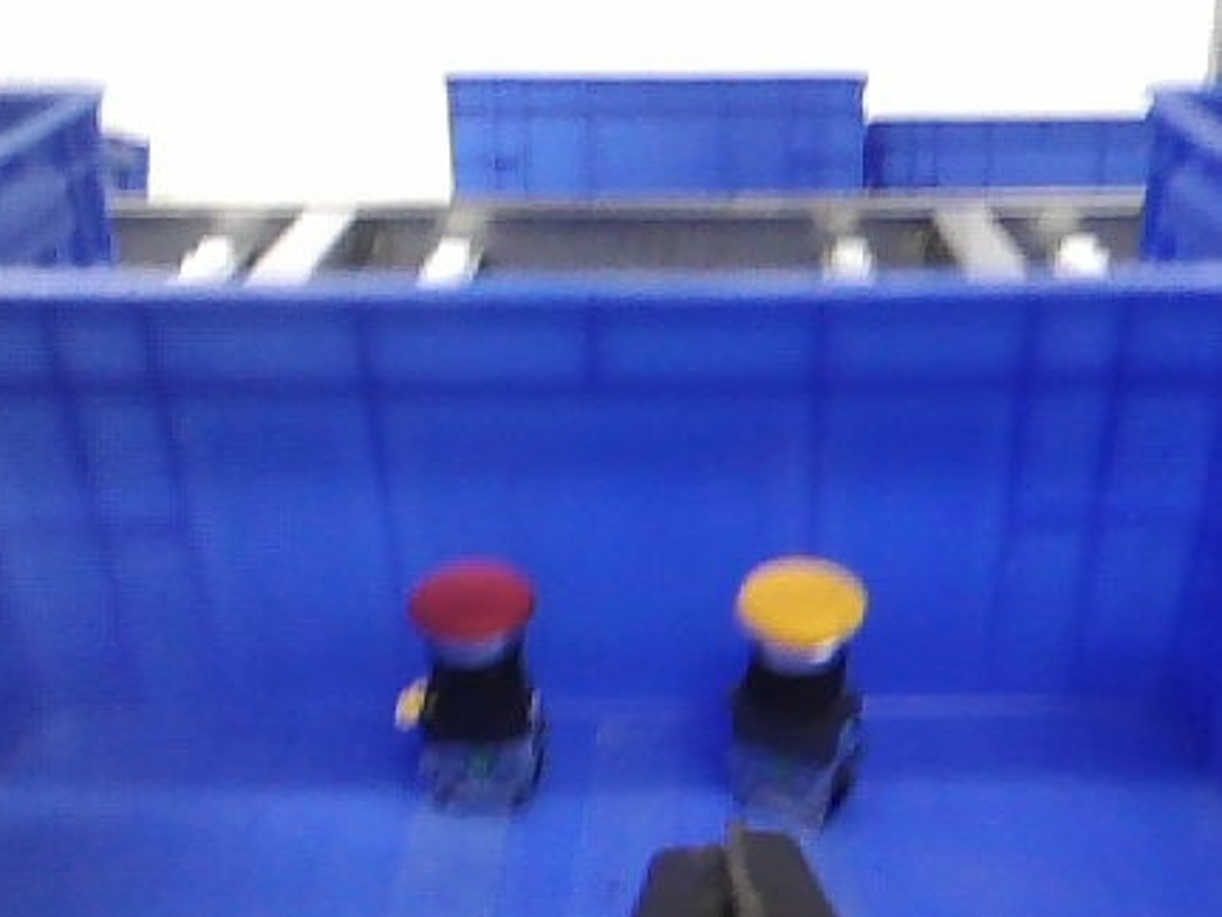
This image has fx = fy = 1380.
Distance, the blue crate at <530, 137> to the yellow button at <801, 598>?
34.6 inches

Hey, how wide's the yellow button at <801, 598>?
1.4 inches

